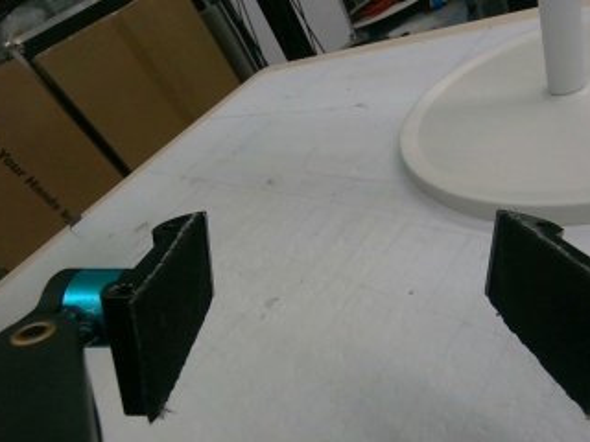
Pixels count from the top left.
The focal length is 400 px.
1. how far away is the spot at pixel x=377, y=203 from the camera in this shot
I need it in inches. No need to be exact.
10 in
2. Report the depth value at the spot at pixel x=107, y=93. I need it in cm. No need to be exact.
176 cm
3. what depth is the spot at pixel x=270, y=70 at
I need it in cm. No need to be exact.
67 cm
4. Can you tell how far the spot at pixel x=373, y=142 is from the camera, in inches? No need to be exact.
13 in
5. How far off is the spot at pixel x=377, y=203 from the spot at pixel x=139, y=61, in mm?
1849 mm
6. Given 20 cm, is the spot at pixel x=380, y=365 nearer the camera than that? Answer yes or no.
yes
